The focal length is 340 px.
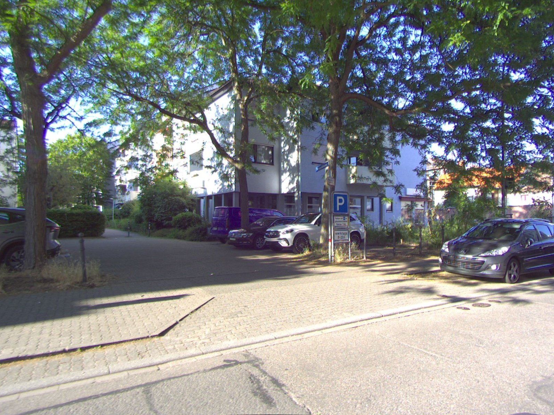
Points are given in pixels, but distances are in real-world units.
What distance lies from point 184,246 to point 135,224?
58.7 ft

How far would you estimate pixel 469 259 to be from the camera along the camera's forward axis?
840 cm

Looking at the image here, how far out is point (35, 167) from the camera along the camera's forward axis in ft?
24.5

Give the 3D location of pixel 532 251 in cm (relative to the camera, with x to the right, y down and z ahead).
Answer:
(658, 110, 888)

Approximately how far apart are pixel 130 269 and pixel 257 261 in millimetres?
3692

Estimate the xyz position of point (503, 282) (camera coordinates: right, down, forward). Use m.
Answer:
(5.30, 1.68, 8.04)

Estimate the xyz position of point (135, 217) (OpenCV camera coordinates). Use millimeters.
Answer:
(-12774, 883, 30450)

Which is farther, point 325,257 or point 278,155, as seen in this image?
point 278,155

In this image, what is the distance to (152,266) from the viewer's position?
377 inches

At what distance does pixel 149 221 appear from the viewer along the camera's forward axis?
30010 mm

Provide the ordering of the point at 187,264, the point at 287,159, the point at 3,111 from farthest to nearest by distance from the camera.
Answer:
the point at 287,159
the point at 3,111
the point at 187,264

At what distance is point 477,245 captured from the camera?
851 centimetres

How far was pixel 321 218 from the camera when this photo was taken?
12419 millimetres

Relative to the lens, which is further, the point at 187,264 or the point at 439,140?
the point at 439,140

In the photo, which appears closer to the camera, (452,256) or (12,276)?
(12,276)

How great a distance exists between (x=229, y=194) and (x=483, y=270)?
20.9 m

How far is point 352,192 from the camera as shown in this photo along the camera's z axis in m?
25.3

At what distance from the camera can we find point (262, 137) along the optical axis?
23.3 m

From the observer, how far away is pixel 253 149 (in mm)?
23065

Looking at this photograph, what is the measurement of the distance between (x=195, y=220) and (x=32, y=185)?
16297mm

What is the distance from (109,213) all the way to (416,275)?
44994 mm

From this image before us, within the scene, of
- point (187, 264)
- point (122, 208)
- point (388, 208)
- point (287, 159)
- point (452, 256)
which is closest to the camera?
point (452, 256)

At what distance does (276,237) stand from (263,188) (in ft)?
34.0
